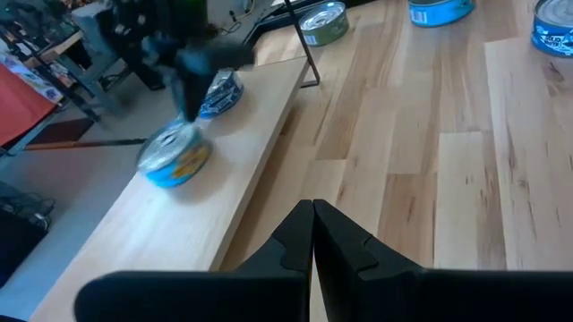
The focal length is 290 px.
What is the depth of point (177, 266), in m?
0.252
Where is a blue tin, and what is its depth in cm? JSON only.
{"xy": [227, 88], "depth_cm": 38.7}
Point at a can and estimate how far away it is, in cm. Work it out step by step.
Position in the image: (325, 21)
Edge pixels: (301, 31), (346, 17)
Apparent span = sqrt((346 - 301)^2 + (31 - 17)^2) = 47 px
Physical span: about 7.7 cm
Depth = focal length * physical span / apparent span = 290 * 7.7 / 47 = 47.5 cm
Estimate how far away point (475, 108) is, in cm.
28.4
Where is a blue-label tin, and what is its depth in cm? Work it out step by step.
Position in the image: (175, 150)
Edge pixels: (150, 178), (198, 130)
Apparent span = sqrt((198 - 150)^2 + (178 - 130)^2) = 68 px
Physical span: about 7.6 cm
Depth = focal length * physical span / apparent span = 290 * 7.6 / 68 = 32.4 cm
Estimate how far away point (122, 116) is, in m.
3.114
